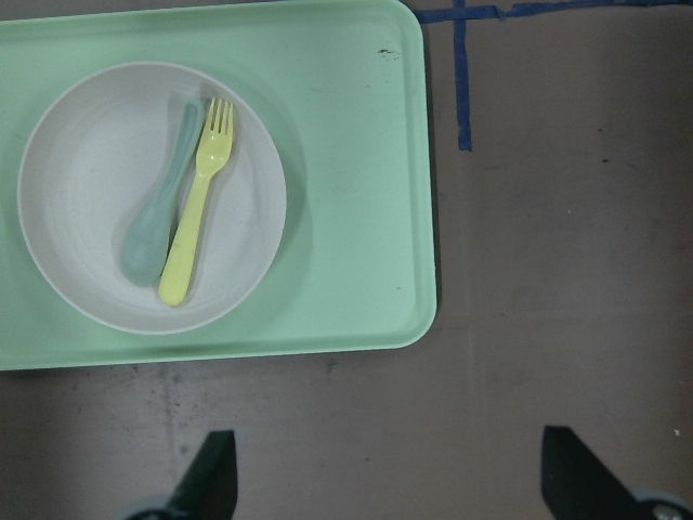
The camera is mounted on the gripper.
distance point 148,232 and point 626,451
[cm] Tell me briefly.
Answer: Somewhere around 40.9 cm.
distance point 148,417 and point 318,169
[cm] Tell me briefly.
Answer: Somewhere around 23.5 cm.
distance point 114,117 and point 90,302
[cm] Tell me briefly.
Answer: Somewhere around 14.0 cm.
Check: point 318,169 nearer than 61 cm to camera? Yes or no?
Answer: Yes.
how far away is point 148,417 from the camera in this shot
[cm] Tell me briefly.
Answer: About 39.2 cm.
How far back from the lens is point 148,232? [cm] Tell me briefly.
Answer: Looks like 38.0 cm.
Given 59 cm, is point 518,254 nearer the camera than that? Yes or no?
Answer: Yes.
